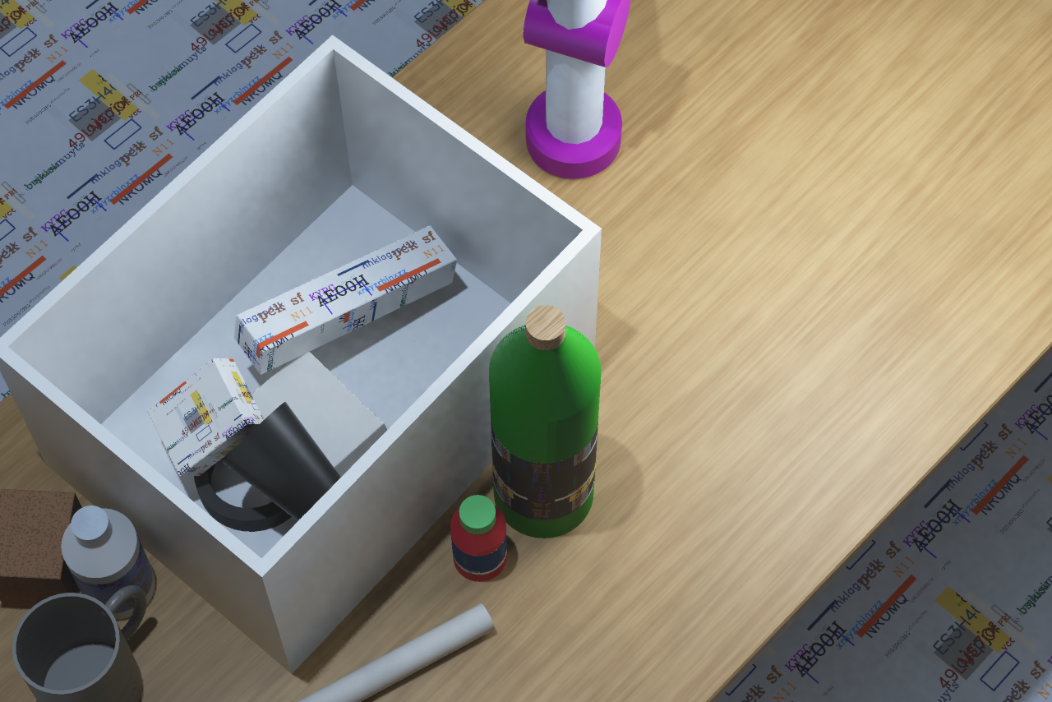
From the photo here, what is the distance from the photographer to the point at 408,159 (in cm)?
186.3

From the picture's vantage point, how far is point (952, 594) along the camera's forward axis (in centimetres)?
266.8

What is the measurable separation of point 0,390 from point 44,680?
3.619 feet

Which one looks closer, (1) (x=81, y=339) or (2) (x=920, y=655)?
(1) (x=81, y=339)

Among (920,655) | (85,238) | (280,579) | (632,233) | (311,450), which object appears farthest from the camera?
(85,238)

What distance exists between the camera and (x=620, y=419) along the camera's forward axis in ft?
6.183

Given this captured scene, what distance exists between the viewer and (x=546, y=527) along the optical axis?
1.810 metres

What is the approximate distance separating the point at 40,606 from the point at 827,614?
1.243 metres

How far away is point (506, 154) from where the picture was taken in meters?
2.017

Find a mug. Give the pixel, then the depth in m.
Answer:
(80, 648), 1.781 m

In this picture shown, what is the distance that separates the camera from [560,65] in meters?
1.877

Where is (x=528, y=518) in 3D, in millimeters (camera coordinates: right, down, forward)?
(2, 143, 1798)

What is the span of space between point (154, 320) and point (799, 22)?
0.711m

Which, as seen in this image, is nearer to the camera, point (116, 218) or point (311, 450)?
point (311, 450)

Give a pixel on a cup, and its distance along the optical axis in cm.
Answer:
[283, 463], 172.5 cm

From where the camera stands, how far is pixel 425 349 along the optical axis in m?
1.915

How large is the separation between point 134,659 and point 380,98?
20.37 inches

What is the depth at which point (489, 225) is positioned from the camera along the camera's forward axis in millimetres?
1844

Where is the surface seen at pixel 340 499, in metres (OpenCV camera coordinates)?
(-0.142, 0.114, 1.614)
